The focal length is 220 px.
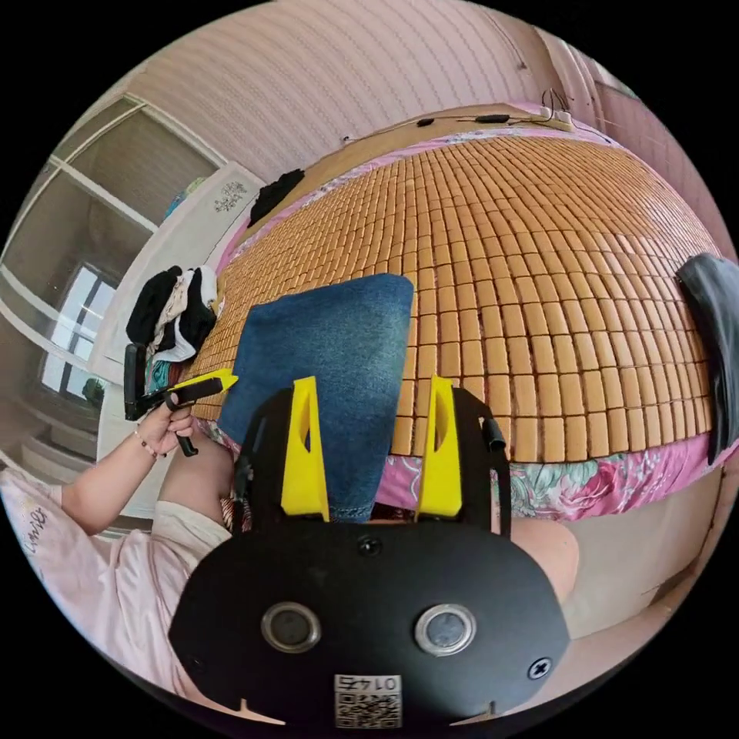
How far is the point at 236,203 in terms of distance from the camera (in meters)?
1.237

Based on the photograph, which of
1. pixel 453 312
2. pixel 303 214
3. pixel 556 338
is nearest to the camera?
pixel 556 338

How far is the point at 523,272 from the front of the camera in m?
0.222

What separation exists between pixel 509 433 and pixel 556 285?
0.639ft

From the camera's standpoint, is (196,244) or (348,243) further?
(196,244)

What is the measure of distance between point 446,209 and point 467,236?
11.1 cm

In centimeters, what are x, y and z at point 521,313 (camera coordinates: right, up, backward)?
(17.6, 7.5, -21.2)

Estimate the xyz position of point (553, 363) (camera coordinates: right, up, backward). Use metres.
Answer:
(0.191, 0.014, -0.179)

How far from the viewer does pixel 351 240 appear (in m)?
0.444

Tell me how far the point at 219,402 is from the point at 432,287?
0.573m

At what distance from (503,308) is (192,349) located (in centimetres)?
99.3

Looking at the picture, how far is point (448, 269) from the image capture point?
281 mm

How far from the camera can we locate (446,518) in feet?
0.182

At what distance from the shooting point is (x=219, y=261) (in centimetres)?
121.4

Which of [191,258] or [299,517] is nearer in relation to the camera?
[299,517]

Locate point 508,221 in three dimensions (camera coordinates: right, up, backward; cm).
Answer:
(22.4, 25.3, -25.5)

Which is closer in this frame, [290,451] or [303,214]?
[290,451]

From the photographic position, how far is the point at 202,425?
0.552m

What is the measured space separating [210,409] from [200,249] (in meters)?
1.366

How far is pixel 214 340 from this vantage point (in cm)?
66.7

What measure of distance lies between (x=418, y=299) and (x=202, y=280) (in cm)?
93.4

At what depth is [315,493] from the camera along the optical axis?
62mm

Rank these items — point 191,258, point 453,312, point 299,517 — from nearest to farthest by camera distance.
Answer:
point 299,517 → point 453,312 → point 191,258
